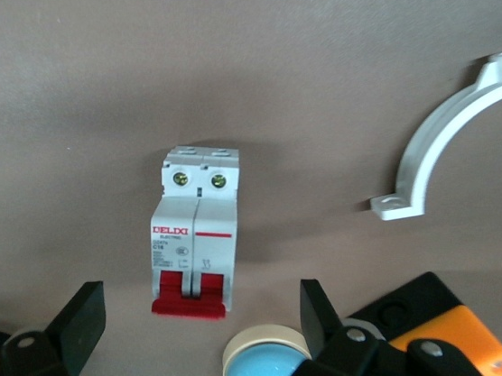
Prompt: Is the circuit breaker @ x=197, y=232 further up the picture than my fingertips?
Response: yes

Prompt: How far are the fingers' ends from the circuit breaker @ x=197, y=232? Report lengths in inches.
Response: 1.4 inches

